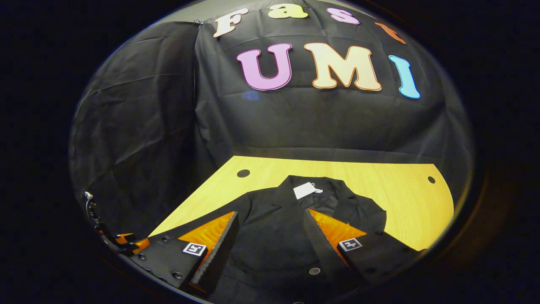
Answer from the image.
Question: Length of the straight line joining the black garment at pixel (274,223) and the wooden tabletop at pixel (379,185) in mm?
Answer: 374

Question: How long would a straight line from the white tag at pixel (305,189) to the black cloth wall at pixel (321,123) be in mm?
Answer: 421

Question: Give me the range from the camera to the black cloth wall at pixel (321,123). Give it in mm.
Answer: 631

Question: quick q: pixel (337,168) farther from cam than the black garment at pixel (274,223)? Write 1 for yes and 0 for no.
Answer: 1

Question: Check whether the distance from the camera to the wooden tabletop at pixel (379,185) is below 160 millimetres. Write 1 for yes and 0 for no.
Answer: 0

